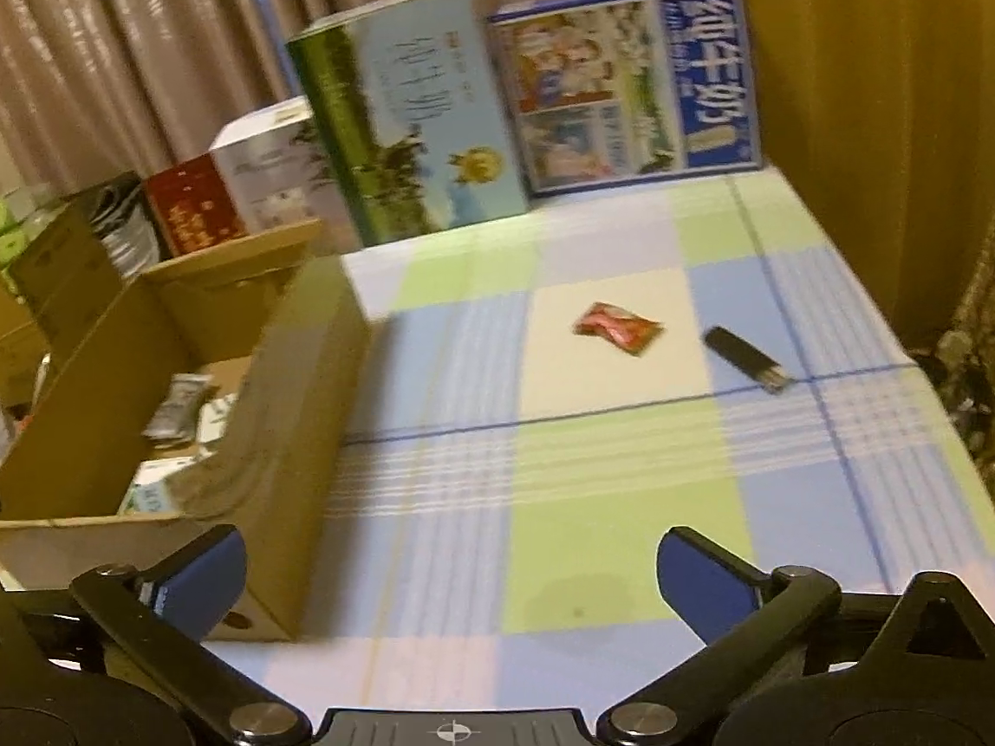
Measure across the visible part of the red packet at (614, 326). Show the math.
Real size: about 6.4 cm
Edges: (582, 314), (652, 342)
Size in the image = sqrt((652 - 582)^2 + (342 - 314)^2) = 75 px
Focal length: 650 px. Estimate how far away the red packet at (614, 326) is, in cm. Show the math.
Distance = focal length * real size / size in the image = 650 * 6.4 / 75 = 55.5 cm
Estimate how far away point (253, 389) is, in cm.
38.4
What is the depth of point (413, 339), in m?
0.60
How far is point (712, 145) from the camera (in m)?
0.67
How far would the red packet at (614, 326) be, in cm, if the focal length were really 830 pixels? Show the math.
Distance = focal length * real size / size in the image = 830 * 6.4 / 75 = 70.8 cm
